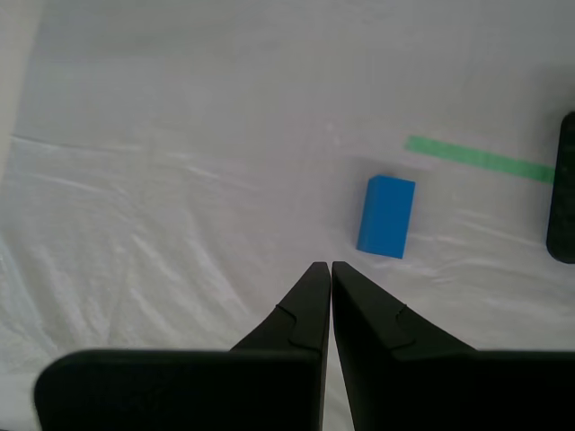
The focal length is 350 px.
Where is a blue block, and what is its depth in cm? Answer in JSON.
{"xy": [387, 216], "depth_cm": 35.6}
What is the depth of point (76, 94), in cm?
38.3
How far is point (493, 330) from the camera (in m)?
0.391
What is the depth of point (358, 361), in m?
0.074
